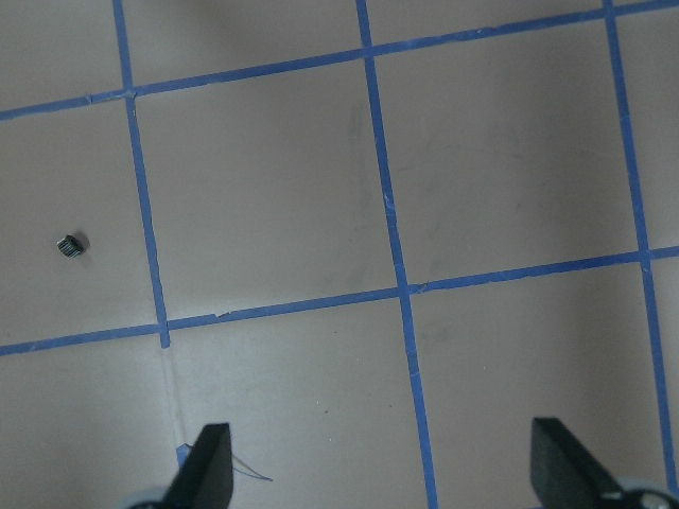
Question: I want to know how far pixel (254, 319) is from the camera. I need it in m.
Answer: About 0.498 meters

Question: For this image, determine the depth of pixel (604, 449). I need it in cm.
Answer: About 49.3 centimeters

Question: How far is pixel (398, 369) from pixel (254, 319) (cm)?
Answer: About 15.4 centimeters

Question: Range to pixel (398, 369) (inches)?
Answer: About 19.5 inches

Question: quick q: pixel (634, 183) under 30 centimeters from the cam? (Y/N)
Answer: N

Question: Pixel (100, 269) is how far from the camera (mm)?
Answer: About 500 millimeters

